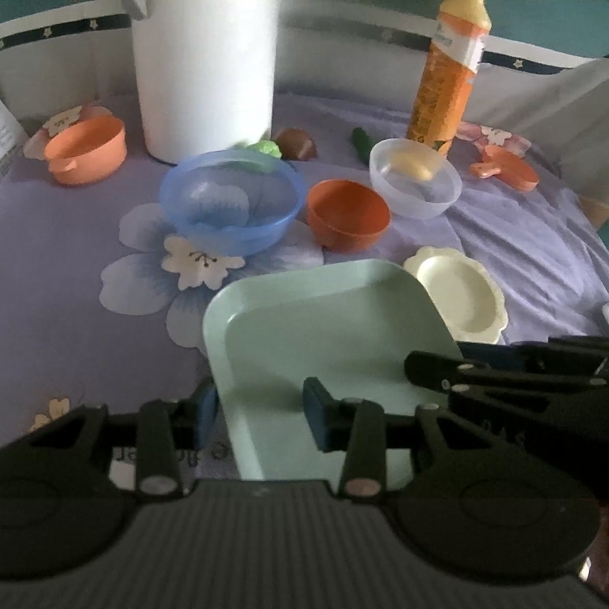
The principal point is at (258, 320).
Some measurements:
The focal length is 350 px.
<question>Report the vector from the camera to the orange bottle as three numbers in cm, with axes x right, y down, z forward.</question>
<answer>[19.0, -24.4, 22.2]</answer>
